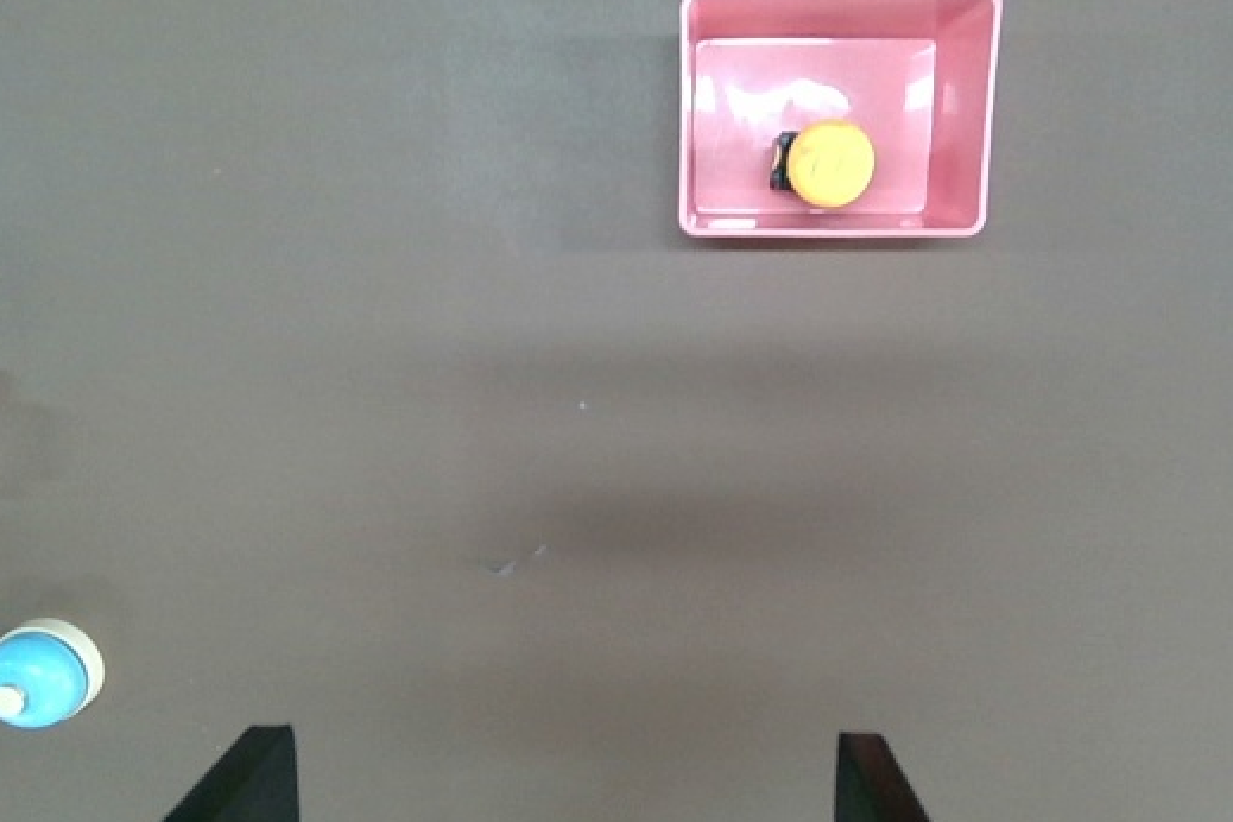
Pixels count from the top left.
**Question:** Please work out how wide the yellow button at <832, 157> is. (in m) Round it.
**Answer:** Looks like 0.04 m.

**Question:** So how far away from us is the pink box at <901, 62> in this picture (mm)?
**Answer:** Roughly 481 mm from the viewpoint.

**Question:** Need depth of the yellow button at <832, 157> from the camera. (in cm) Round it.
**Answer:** Approximately 41 cm.

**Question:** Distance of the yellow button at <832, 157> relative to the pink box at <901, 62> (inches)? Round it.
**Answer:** I'd say 4 in.

